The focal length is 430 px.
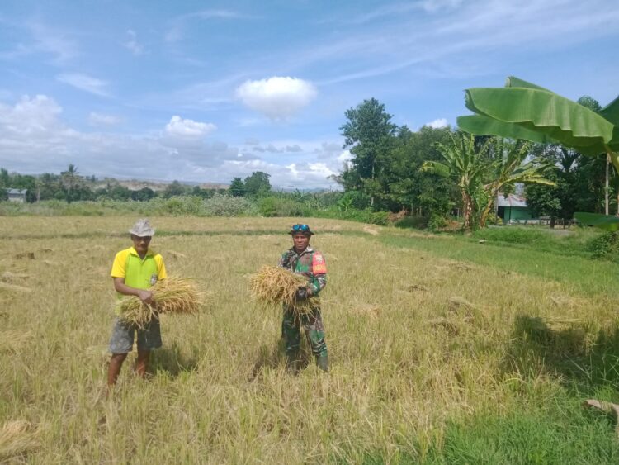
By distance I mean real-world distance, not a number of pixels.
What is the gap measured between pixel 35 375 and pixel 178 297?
1.44 metres

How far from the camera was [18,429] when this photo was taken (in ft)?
9.45

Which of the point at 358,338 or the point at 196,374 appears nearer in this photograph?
the point at 196,374

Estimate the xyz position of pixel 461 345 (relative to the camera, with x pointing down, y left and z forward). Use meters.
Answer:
(1.26, -1.70, 4.84)

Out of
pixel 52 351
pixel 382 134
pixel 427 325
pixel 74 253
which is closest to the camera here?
pixel 52 351

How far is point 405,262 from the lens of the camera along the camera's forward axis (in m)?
11.8

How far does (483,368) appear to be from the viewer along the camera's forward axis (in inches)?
160

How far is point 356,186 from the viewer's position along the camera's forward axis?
154 feet

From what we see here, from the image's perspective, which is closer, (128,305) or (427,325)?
(128,305)

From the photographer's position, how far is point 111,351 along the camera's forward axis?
3.71 meters

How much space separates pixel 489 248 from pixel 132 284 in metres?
15.7

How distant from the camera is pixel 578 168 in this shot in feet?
101

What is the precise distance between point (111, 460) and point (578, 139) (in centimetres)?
448

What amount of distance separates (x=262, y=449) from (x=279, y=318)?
286cm

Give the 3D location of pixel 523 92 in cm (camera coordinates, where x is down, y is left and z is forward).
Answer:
(-118, -181, 365)

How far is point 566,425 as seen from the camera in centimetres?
318

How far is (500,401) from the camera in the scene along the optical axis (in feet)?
11.8

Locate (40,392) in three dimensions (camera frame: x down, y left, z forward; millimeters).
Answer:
(1314, 2205, 3549)

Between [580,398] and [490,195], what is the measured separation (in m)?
21.0

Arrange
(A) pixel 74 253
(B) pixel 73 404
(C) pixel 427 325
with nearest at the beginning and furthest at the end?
(B) pixel 73 404 < (C) pixel 427 325 < (A) pixel 74 253

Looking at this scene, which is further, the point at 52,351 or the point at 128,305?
the point at 52,351

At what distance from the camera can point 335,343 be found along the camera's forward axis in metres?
4.84

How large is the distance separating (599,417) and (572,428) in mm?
264
